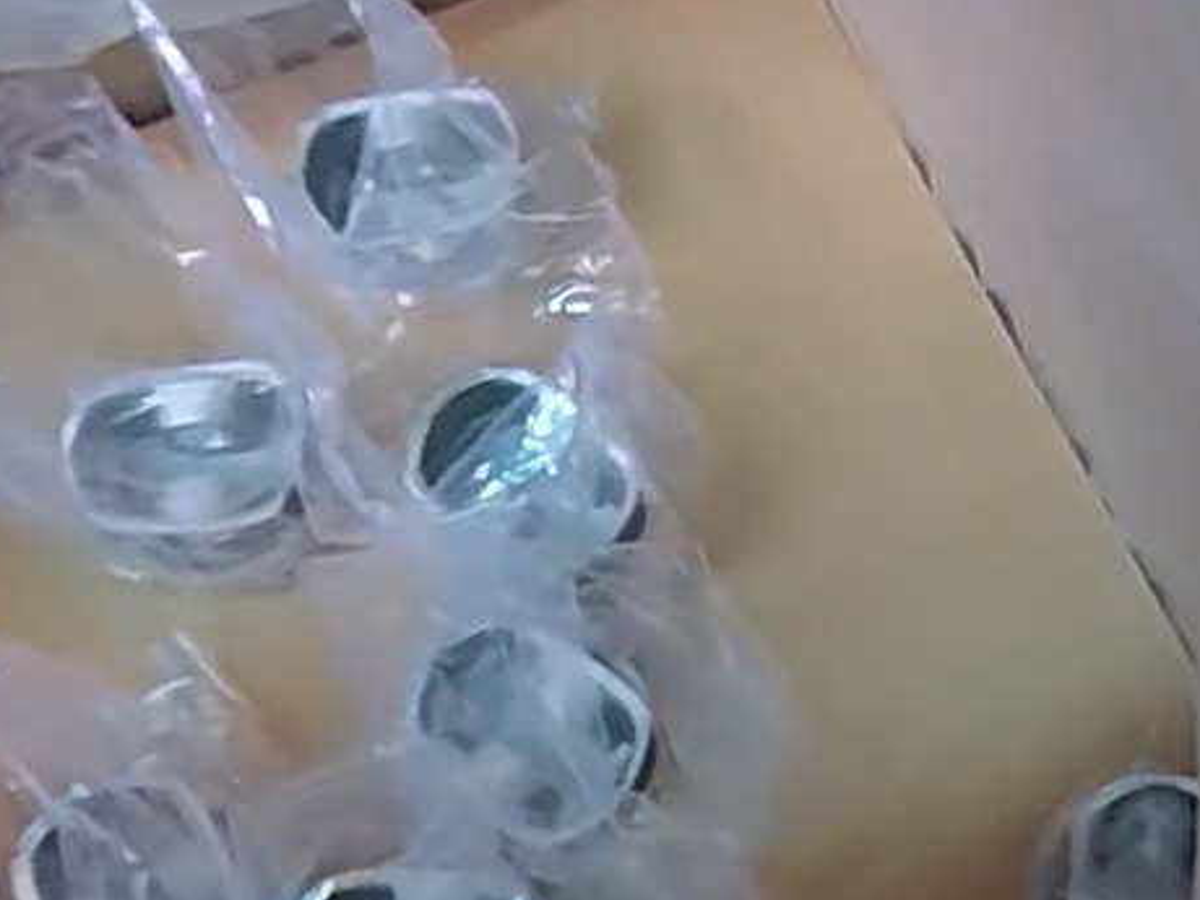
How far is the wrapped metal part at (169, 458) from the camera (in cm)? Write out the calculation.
Edge pixels: (62, 457), (302, 457)
Real span ≈ 7.9 cm
Span in pixels = 302 - 62 = 240 px
Focal length ≈ 1590 px
Depth = focal length * real span / span in pixels = 1590 * 7.9 / 240 = 52.3 cm
